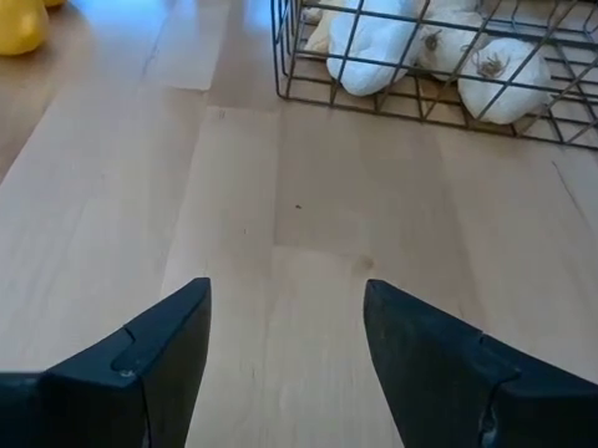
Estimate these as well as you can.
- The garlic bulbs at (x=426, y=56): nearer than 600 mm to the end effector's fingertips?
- yes
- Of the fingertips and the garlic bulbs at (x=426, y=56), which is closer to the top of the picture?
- the garlic bulbs at (x=426, y=56)
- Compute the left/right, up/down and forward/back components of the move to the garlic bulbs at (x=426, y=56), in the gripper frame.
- right: 108 mm, up: 71 mm, forward: 185 mm
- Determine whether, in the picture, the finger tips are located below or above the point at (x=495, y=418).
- above
